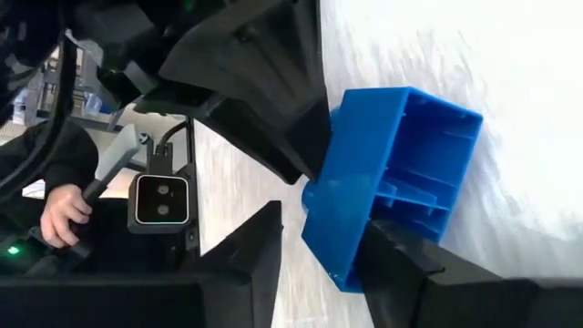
How much more forward travel do the fingers need to be level with the blue block at (405, 135) in m? -> 0.012 m
Could you tell me the side and height adjustment to line the gripper up with the blue block at (405, 135) in m? -> 0.033 m to the right, 0.027 m up
